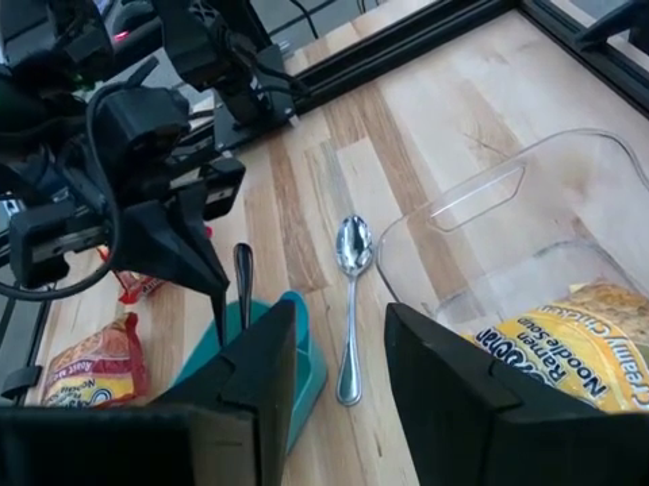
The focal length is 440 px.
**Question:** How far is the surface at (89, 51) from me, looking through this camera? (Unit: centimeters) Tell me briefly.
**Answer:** The surface at (89, 51) lies at roughly 31.4 centimeters from the camera.

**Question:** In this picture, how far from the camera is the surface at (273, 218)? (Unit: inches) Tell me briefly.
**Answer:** The surface at (273, 218) lies at roughly 20.4 inches from the camera.

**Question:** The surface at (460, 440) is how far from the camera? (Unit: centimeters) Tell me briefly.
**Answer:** The surface at (460, 440) sits 6.8 centimeters from the camera.

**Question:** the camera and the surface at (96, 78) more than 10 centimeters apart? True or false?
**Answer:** true

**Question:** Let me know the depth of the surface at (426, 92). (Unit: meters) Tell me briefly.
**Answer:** The estimated depth of the surface at (426, 92) from the camera is 0.540 meters.

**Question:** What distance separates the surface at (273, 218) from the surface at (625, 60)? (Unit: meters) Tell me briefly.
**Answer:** The distance separating the surface at (273, 218) and the surface at (625, 60) is roughly 0.387 meters.

